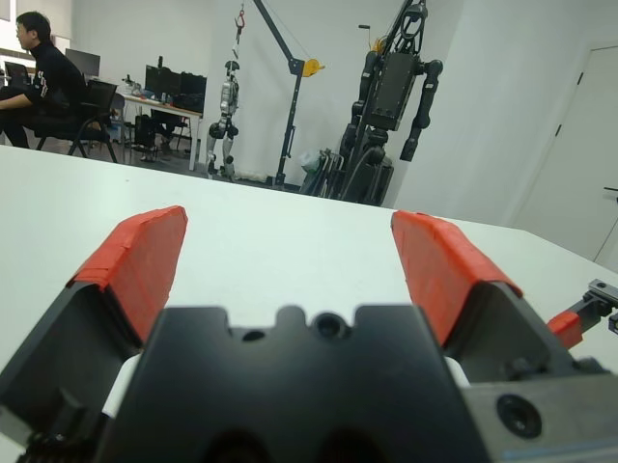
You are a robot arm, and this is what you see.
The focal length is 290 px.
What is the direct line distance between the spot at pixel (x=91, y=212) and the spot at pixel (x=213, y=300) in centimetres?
21 cm
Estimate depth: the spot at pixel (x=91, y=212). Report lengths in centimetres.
34 cm
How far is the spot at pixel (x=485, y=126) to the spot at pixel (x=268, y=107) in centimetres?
217 cm
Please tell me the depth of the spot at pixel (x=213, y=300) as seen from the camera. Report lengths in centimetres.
24 cm
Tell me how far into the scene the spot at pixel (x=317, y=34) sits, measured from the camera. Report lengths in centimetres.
293 cm
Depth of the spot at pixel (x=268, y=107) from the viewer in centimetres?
308 cm
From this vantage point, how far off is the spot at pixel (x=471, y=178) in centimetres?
301 cm
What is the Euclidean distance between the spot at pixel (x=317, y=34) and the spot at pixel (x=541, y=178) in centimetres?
271 cm
